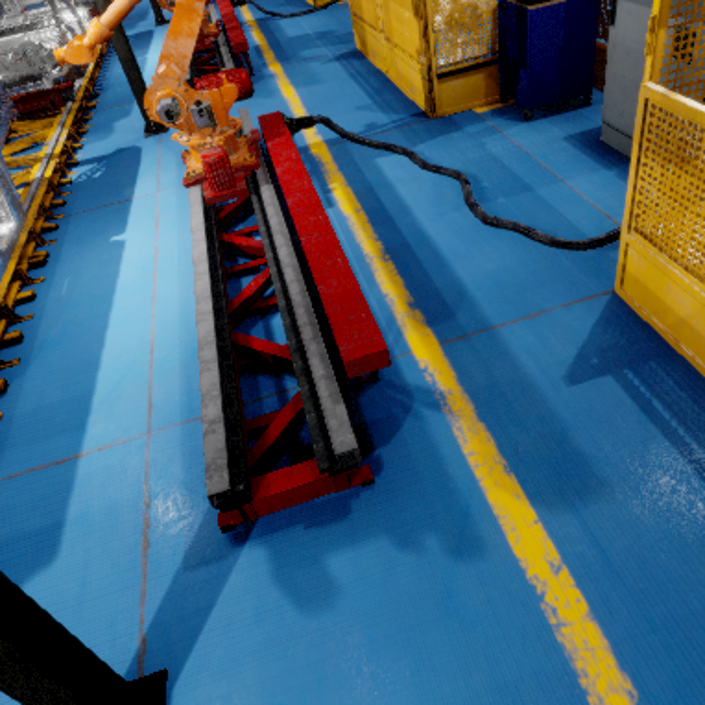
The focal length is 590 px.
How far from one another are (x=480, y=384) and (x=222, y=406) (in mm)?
1646

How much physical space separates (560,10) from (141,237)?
16.4 ft

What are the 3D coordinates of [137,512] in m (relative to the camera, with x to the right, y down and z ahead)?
(-1.28, 0.95, 3.62)

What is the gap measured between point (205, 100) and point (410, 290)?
302 centimetres

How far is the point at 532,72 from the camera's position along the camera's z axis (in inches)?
250

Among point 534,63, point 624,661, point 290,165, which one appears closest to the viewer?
point 624,661

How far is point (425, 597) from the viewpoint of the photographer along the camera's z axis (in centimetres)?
290

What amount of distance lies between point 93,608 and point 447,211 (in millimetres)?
4236

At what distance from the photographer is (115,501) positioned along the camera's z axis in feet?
12.2

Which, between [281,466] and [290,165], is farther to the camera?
[290,165]

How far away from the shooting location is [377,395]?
3.95 metres

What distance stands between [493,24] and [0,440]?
656 centimetres

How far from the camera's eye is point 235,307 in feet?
15.5

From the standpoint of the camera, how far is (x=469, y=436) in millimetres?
3560

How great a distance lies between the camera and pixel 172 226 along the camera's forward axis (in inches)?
250

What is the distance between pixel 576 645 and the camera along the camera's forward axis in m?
2.61

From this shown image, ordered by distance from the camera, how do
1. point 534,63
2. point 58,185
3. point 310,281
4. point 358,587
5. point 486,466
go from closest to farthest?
point 358,587, point 486,466, point 310,281, point 534,63, point 58,185

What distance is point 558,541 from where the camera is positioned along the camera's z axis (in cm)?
297

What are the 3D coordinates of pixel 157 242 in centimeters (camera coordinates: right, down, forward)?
(-199, -114, 614)

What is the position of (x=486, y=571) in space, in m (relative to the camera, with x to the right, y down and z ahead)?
(0.67, 1.08, 2.93)

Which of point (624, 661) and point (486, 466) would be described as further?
point (486, 466)

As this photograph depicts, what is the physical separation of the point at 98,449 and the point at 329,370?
5.61 feet

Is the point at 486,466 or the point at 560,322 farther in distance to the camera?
the point at 560,322
